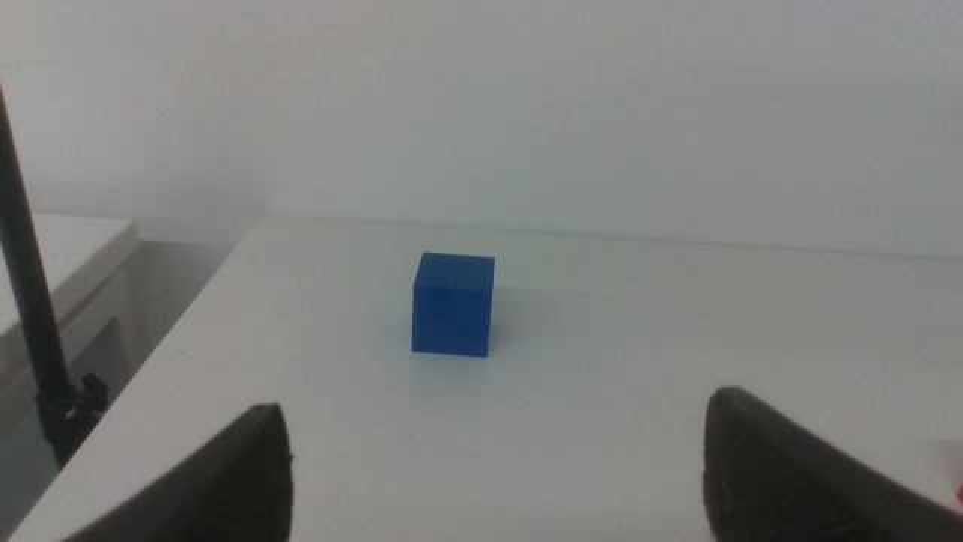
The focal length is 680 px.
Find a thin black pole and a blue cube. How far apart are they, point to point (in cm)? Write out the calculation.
Thin black pole: pixel (21, 253), depth: about 41.9 cm
Blue cube: pixel (456, 277), depth: about 44.7 cm
Offset in the image plane: about 26.6 cm
Depth offset = 44.7 - 41.9 = 2.8 cm
Total distance = sqrt(offset in the image plane^2 + depth offset^2) = sqrt(26.6^2 + 2.8^2) = 26.7 cm
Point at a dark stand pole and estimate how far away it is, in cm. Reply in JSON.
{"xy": [71, 408], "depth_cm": 45.6}
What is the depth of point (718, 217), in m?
0.633
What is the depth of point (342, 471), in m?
0.360
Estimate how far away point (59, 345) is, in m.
0.449
